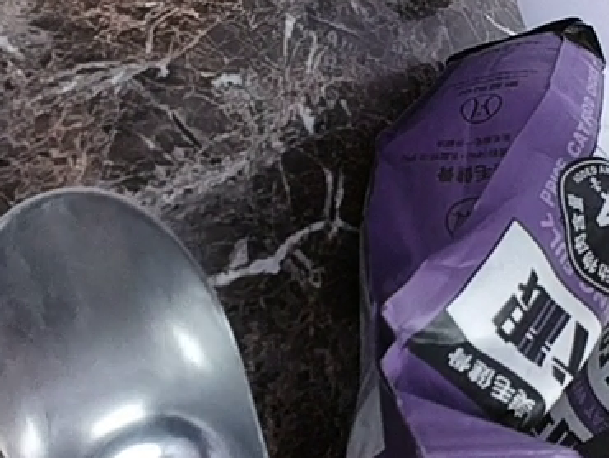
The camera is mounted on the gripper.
Comparing how far the spot at pixel [361, 317] and the spot at pixel [211, 7] are from the camera, the nearer is the spot at pixel [211, 7].
The picture puts the spot at pixel [185, 414] at a depth of 15 cm.
Seen from the camera, the spot at pixel [288, 308] lies at a depth of 22 cm.
Along the camera's viewing axis, the spot at pixel [199, 23] is 21 cm out.
Measured from the camera, the spot at pixel [287, 373] is 22 cm away.
The distance of the spot at pixel [199, 23] from the spot at pixel [288, 308] is about 12 cm.
